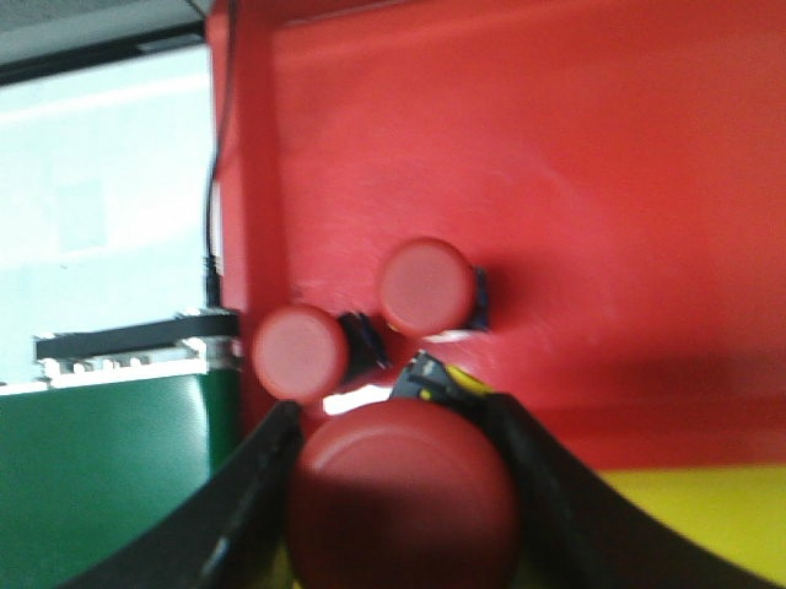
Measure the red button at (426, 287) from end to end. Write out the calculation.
Real size ≈ 3.7 cm
Edge pixels: (426, 238), (426, 335)
Size in the image = 335 - 238 = 97 px
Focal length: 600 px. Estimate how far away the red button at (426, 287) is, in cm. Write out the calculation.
Depth = focal length × real size / size in the image = 600 × 3.7 / 97 = 22.9 cm
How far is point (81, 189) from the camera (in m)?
0.36
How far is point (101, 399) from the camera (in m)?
0.26
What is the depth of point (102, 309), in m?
0.34
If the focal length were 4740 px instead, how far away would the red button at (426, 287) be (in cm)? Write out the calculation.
Depth = focal length × real size / size in the image = 4740 × 3.7 / 97 = 180.8 cm
